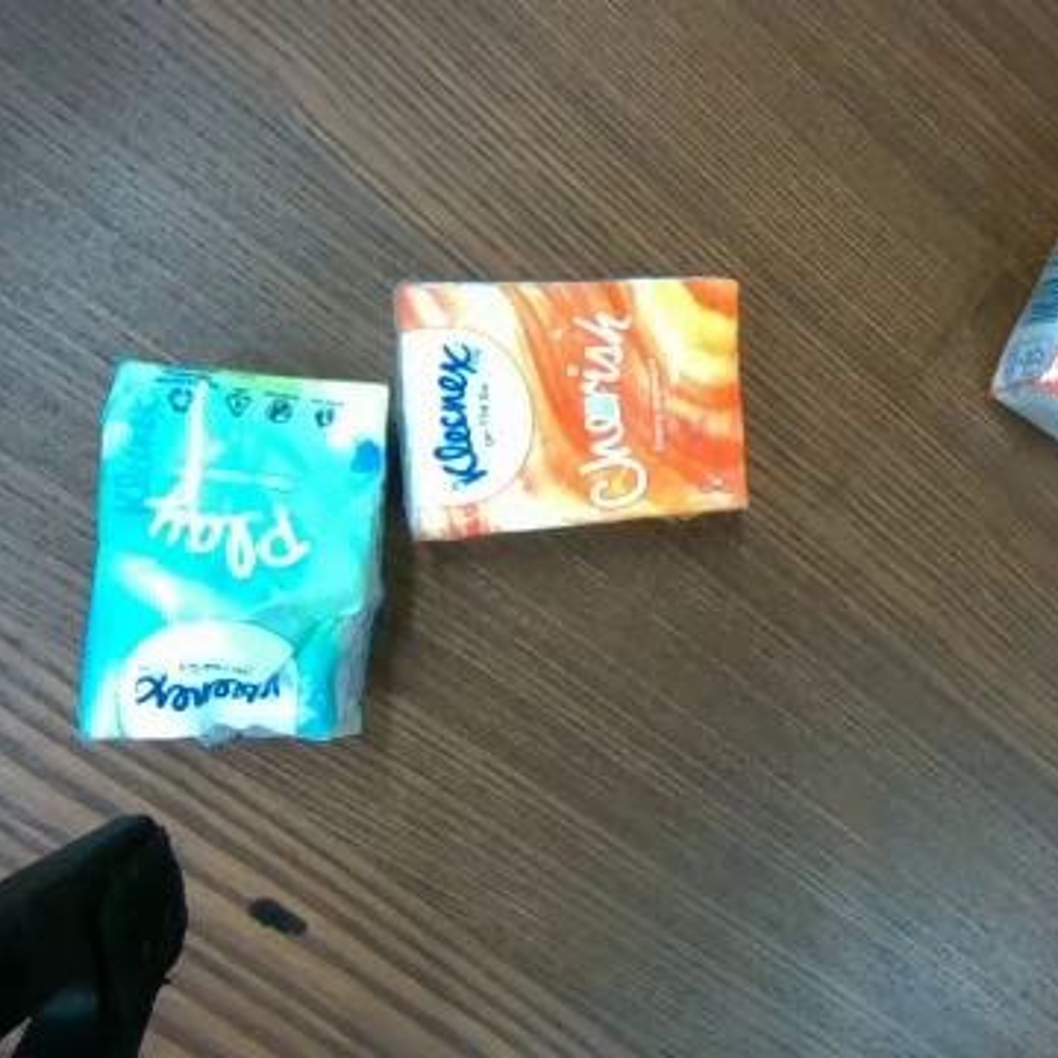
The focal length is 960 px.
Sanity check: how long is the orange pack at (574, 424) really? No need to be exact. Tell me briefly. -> Around 7 centimetres long.
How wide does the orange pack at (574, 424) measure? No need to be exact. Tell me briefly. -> I'd put it at 5 centimetres.
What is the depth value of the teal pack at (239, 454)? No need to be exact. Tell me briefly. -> Estimated at 17 centimetres.
